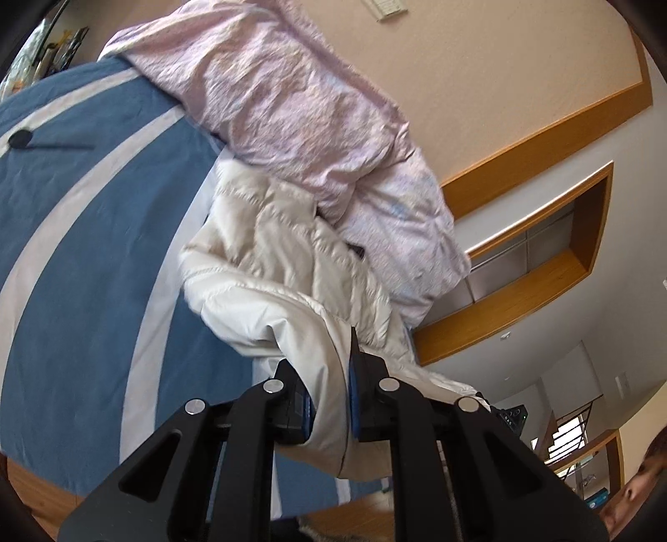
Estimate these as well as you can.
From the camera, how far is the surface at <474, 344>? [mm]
Relative to the camera, the surface at <474, 344> sits at a depth of 1606 millimeters.

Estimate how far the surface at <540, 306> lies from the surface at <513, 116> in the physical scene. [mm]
As the crow flies, the surface at <513, 116> to the surface at <540, 306> is 1441 millimeters.

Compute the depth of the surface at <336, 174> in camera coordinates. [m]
Measured from the camera, the surface at <336, 174> is 0.503 meters away.

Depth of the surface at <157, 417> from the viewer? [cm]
Along the camera's viewing axis, the surface at <157, 417> is 13.7 centimeters out.

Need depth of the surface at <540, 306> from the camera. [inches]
The surface at <540, 306> is at a depth of 54.0 inches.

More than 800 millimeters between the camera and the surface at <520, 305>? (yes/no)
yes

